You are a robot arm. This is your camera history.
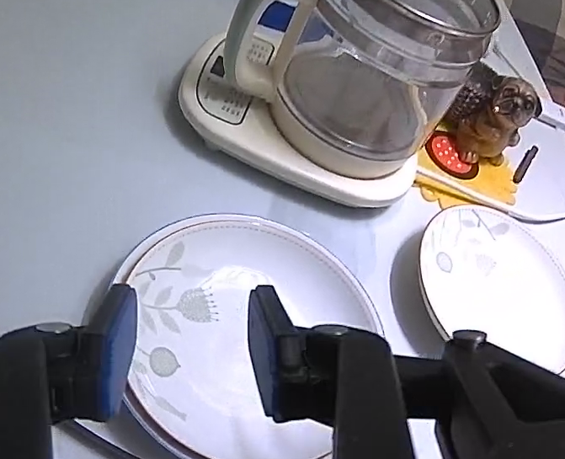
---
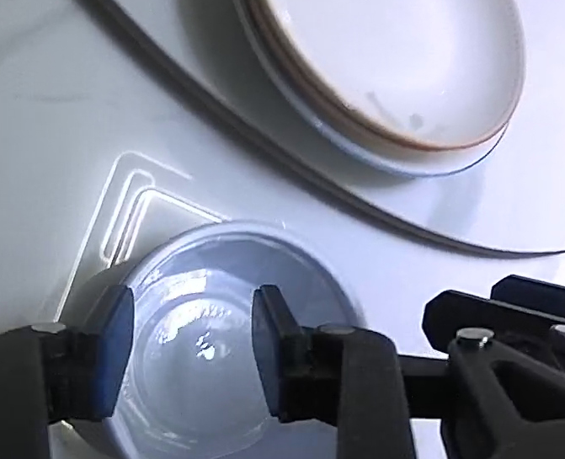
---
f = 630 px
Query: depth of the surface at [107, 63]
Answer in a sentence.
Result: The surface at [107, 63] sits 30.2 cm from the camera.
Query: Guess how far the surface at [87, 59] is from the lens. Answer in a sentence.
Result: From the viewpoint of this photo, the surface at [87, 59] is 29.7 cm away.
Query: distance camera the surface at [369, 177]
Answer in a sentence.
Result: The surface at [369, 177] has a depth from the camera of 34.3 cm.
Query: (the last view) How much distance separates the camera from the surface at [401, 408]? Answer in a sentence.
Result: The range from the camera to the surface at [401, 408] is 8.5 cm.
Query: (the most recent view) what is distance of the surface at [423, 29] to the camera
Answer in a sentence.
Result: The surface at [423, 29] lies at roughly 35.4 cm from the camera.
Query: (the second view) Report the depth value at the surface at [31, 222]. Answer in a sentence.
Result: The camera's distance to the surface at [31, 222] comes out to 27.0 cm.
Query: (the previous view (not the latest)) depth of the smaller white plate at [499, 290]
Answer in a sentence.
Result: The smaller white plate at [499, 290] is at a depth of 58.8 cm.
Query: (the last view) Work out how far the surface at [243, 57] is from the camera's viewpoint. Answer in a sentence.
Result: Measured from the camera, the surface at [243, 57] is 31.8 cm away.
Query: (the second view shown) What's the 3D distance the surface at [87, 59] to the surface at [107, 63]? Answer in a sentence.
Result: The straight-line distance between the surface at [87, 59] and the surface at [107, 63] is 1.1 cm.
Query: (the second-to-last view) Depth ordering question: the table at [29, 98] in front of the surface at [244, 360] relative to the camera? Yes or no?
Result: no
